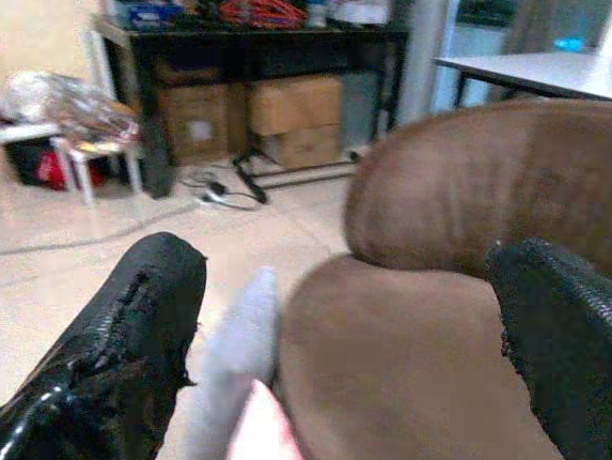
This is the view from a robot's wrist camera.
Operator: What's the camera-distance offset of the spot at (x=411, y=230) beyond the spot at (x=404, y=353)?
Robot: The depth gap between the spot at (x=404, y=353) and the farther spot at (x=411, y=230) is 8.1 inches.
Operator: What's the camera-distance offset of the spot at (x=83, y=162) beyond the spot at (x=442, y=117)?
Robot: The depth gap between the spot at (x=442, y=117) and the farther spot at (x=83, y=162) is 33.6 inches.
Operator: Please identify which of the spot at (x=361, y=192) and the spot at (x=331, y=339) is nearest the camera.
Robot: Between the spot at (x=361, y=192) and the spot at (x=331, y=339), the one that comes first in depth is the spot at (x=331, y=339).
Operator: The spot at (x=363, y=336) is how far from the camera?
Robot: From the viewpoint of this photo, the spot at (x=363, y=336) is 27.8 inches away.
Operator: How far is the spot at (x=83, y=162) from the spot at (x=404, y=353)?
Robot: The spot at (x=83, y=162) and the spot at (x=404, y=353) are 61.4 inches apart.
